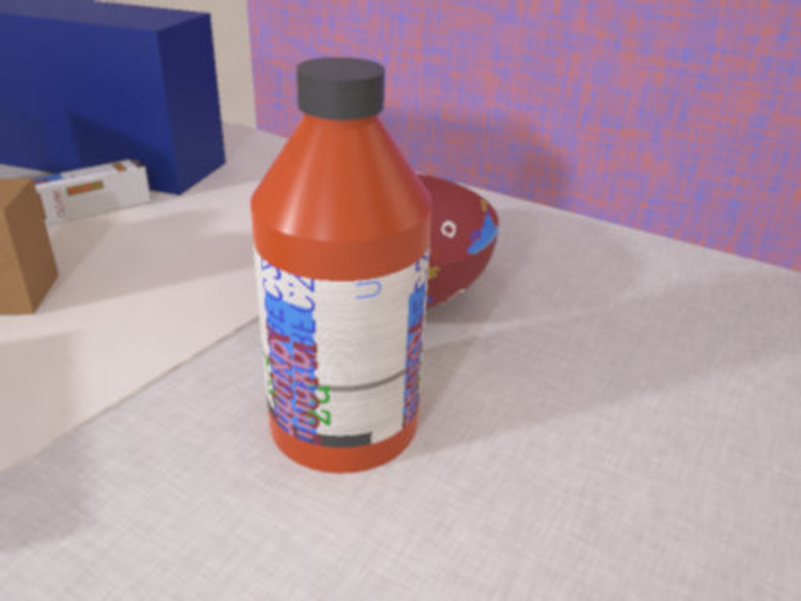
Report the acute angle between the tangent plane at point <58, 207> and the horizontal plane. 90°
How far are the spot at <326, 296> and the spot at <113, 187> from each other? 30cm
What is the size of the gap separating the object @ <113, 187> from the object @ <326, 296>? 23cm
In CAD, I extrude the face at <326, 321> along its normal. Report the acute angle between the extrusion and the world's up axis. 90°
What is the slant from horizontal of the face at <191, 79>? 90°
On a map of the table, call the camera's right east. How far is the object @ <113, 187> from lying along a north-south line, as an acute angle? 52°
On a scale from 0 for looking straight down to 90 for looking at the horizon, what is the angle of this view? 57°
